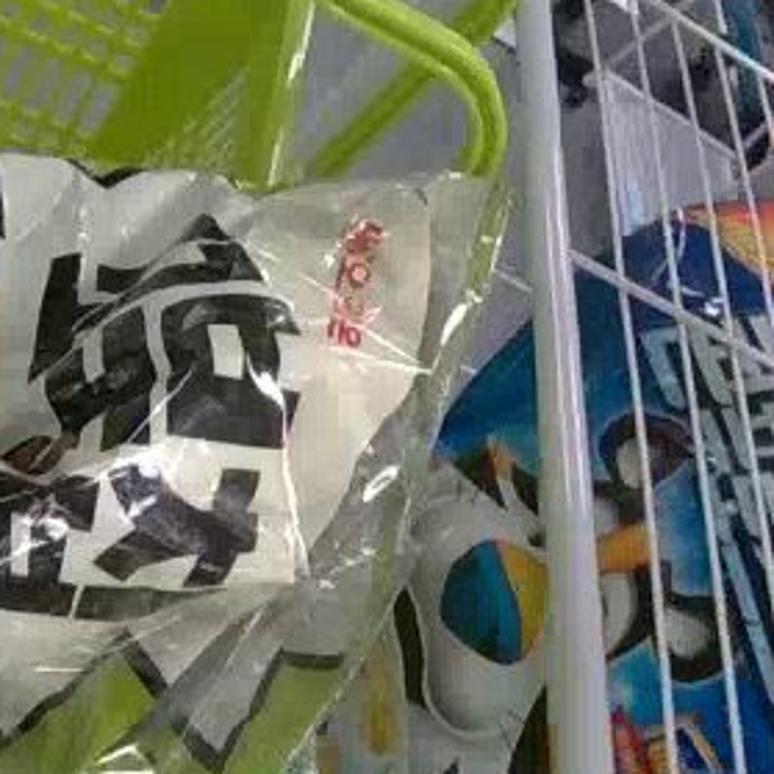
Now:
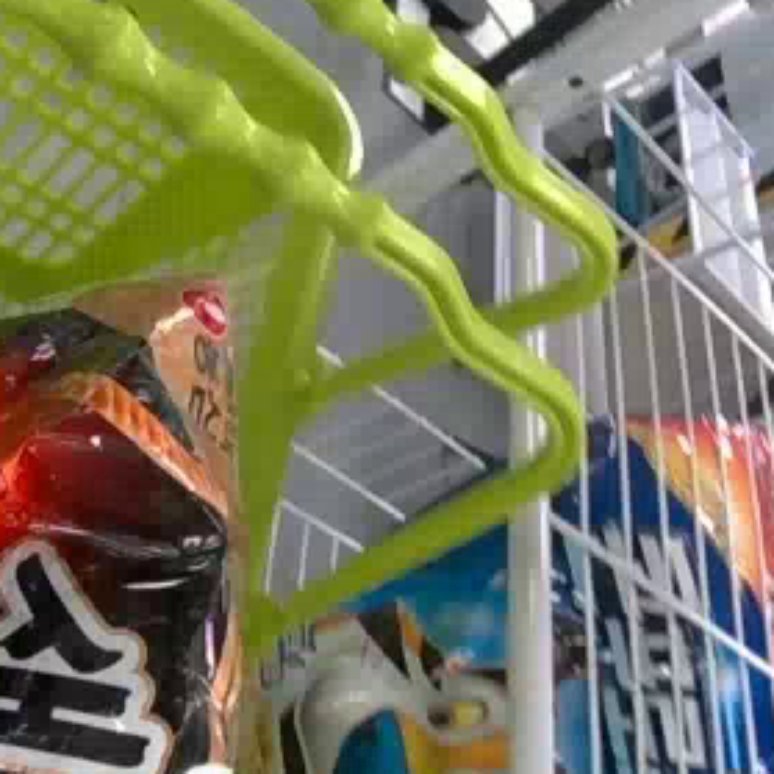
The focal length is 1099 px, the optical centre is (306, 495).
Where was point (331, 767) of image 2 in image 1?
[438, 604]
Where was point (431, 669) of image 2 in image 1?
[525, 494]
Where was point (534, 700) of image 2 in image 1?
[563, 417]
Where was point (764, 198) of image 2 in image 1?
out of view
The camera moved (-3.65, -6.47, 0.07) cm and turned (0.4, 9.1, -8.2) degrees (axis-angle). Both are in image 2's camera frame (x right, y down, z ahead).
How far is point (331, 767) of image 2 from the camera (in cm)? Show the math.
Match in image 1: (438, 604)
Lens distortion: small
Without the rotation = (438, 604) rotated by (-0.4, -9.1, 8.2) degrees = (246, 616)
Parallax in y = 616 - 767 = -151 px
Pixels from centre = 616 - 495 = 121 px
Depth = (focal length * move down - pixels from centre * move ahead) / parallax = (1099 * (-6.47) - 121 * 0.07) / (-151) = (-7110.53 - 8.47) / (-151) = -7119 / (-151) = 47.1 cm
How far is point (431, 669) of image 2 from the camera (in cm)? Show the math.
Match in image 1: (525, 494)
Lens distortion: small
Without the rotation = (525, 494) rotated by (-0.4, -9.1, 8.2) degrees = (346, 520)
Parallax in y = 520 - 669 = -149 px
Pixels from centre = 520 - 495 = 25 px
Depth = (focal length * move down - pixels from centre * move ahead) / parallax = (1099 * (-6.47) - 25 * 0.07) / (-149) = (-7110.53 - 1.75) / (-149) = -7112.28 / (-149) = 47.7 cm
